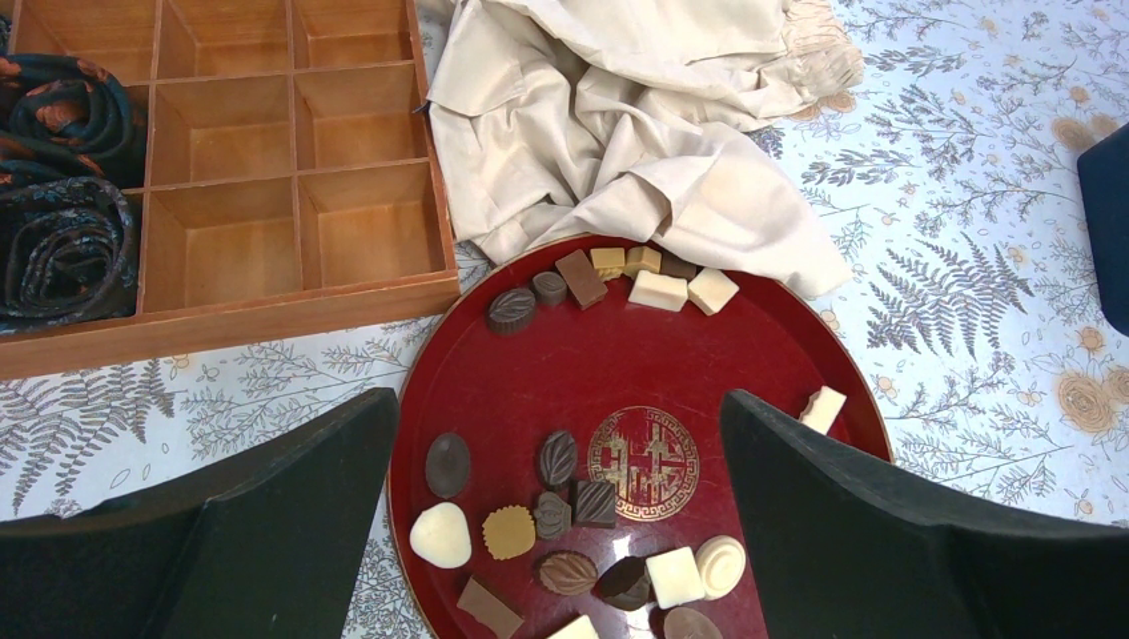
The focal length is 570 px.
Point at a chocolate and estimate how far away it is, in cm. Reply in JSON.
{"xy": [449, 453], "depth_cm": 32.3}
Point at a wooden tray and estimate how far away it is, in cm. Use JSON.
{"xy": [625, 365], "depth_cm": 37.3}
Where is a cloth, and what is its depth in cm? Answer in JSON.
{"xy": [68, 220], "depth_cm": 32.5}
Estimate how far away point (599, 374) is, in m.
0.370
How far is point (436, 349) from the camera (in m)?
0.348
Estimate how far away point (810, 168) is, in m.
0.462
